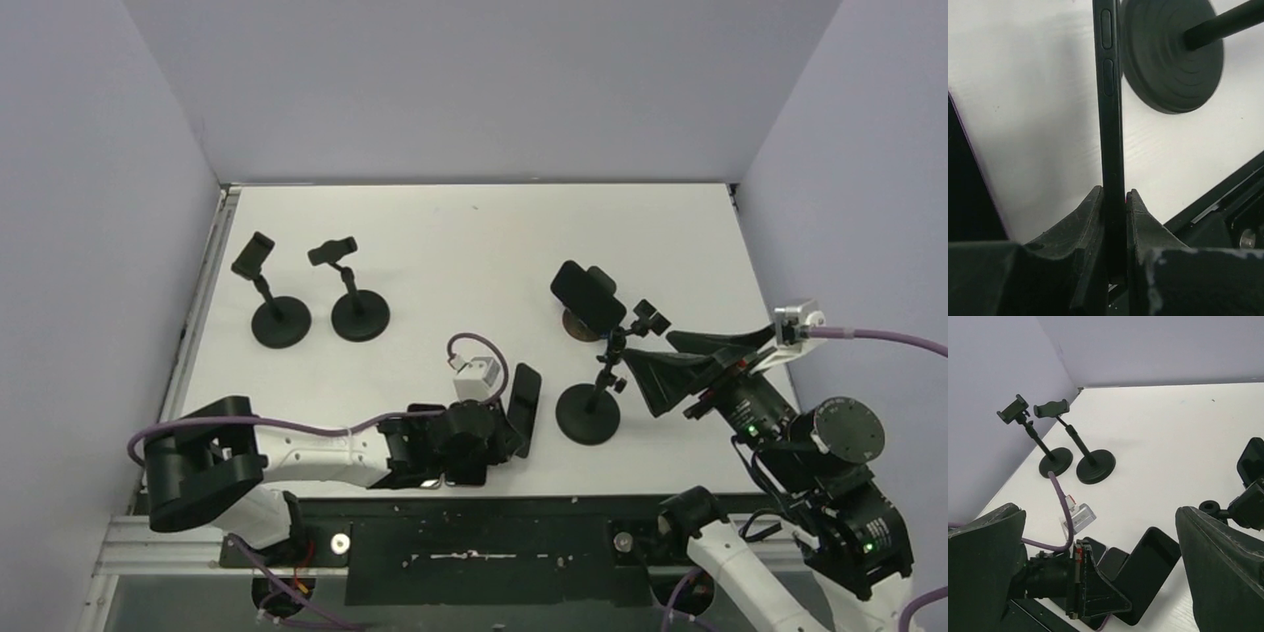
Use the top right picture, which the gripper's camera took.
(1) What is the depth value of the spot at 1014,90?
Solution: It's 18.0 cm away.
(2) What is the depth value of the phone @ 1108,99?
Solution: It's 9.5 cm away.
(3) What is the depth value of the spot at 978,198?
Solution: It's 16.5 cm away.
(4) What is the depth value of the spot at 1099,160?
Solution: It's 21.3 cm away.
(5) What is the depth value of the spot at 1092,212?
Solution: It's 10.4 cm away.
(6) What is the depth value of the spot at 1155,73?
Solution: It's 21.4 cm away.
